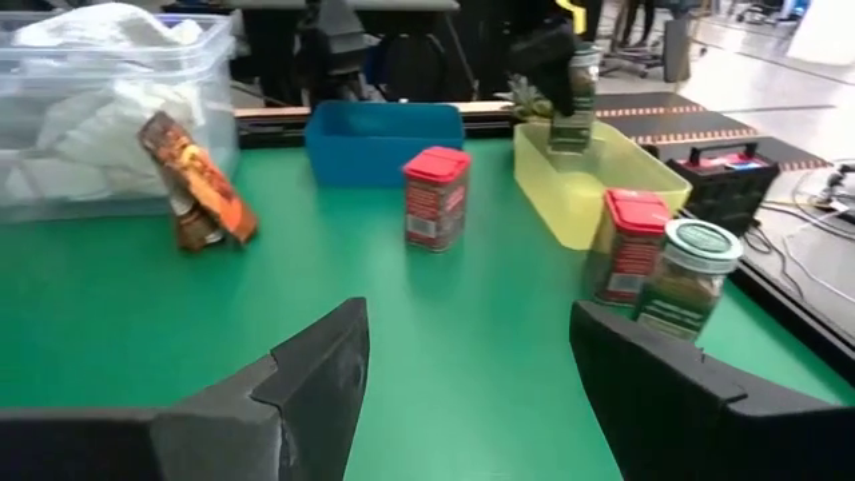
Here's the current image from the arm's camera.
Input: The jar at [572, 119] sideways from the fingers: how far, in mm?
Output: right: 136
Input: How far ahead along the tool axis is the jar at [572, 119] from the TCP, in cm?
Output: 38.0
